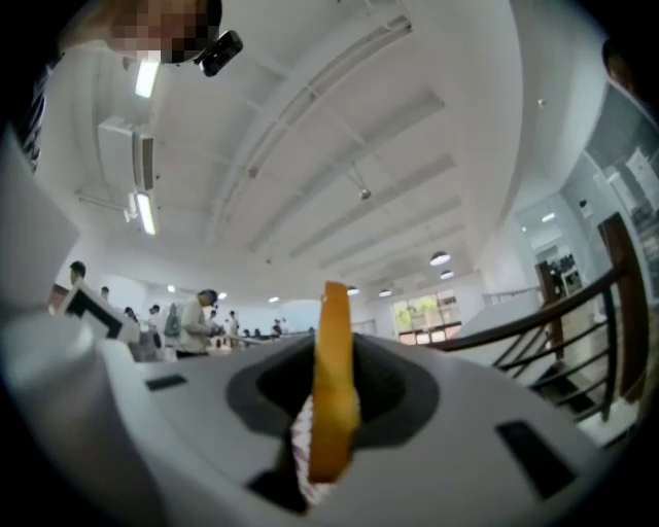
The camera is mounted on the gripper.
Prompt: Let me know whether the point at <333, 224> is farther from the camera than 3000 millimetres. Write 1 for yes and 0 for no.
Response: 1

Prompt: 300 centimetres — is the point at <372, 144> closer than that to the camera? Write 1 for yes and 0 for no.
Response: 1

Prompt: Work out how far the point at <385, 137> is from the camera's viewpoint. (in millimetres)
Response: Around 1892 millimetres.

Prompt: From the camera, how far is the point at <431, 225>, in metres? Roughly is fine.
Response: Around 4.22 metres.

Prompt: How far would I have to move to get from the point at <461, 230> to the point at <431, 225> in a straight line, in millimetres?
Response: Around 1201 millimetres.

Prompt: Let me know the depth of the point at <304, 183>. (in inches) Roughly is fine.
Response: Around 109 inches.

